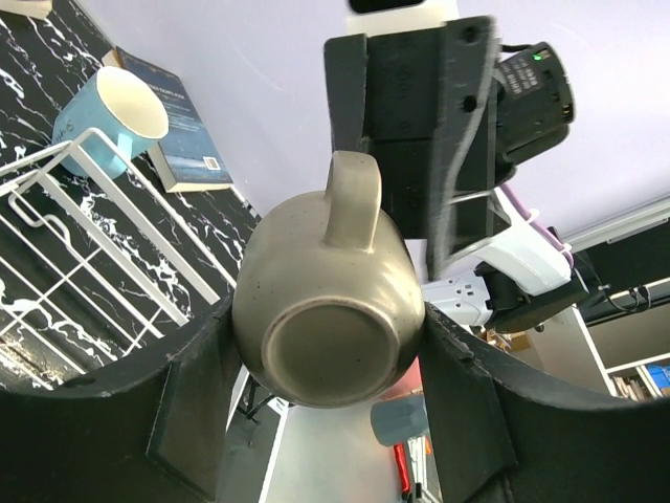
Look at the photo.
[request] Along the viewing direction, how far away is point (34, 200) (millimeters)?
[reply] Its depth is about 403 mm.
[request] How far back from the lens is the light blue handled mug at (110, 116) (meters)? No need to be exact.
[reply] Roughly 0.39 m.
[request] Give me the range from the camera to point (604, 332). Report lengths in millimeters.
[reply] Close to 3890 mm.
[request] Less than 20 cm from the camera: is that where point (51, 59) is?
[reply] no
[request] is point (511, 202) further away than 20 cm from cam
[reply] yes
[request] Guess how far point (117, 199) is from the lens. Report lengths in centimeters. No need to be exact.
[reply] Roughly 36 cm from the viewpoint.
